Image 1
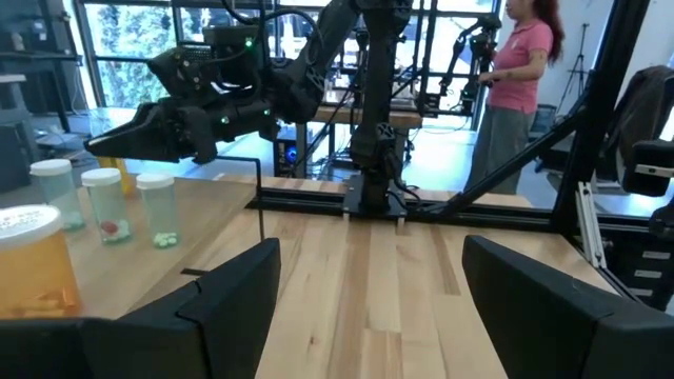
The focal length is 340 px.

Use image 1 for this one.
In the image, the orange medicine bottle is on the left.
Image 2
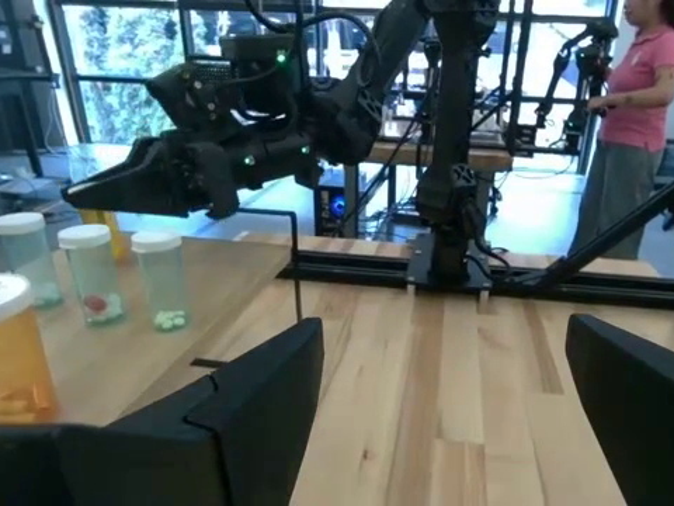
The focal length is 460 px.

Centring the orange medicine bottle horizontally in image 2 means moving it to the right.
